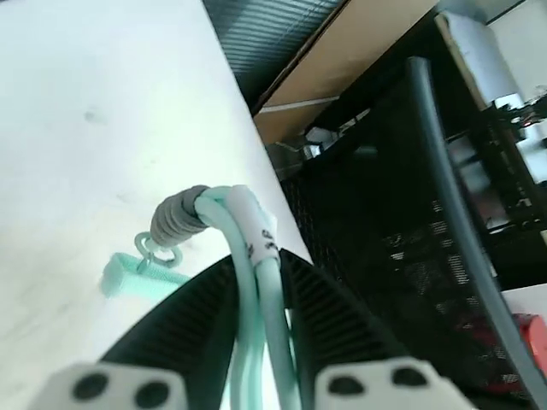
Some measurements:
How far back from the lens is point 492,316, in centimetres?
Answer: 40.1 cm
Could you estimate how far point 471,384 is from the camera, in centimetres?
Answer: 47.9 cm
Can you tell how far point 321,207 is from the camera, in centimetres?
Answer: 66.5 cm
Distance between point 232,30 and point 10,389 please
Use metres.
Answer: 0.883 m
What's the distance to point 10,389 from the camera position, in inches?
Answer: 10.7 in
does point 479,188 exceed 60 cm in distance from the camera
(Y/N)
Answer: Y
